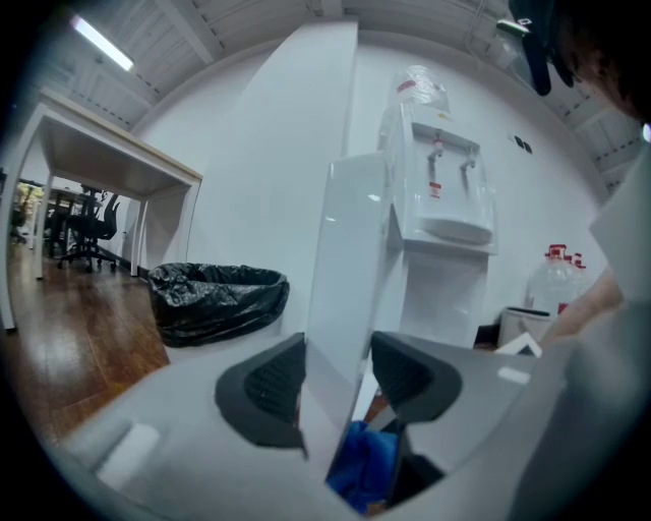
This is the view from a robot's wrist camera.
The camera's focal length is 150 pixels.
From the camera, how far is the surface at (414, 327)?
The camera is 36.3 cm from the surface at (414, 327).
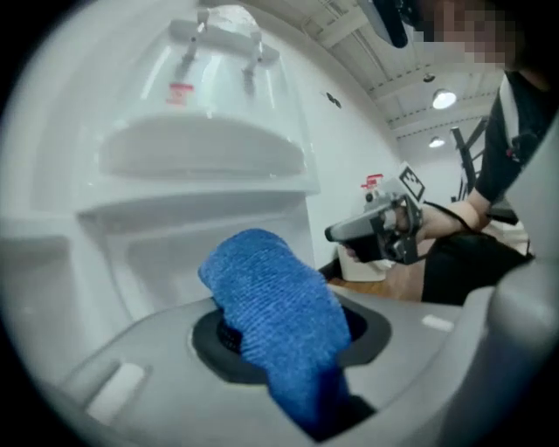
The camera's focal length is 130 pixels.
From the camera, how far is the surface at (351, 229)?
The camera is 17.4 cm from the surface at (351, 229).
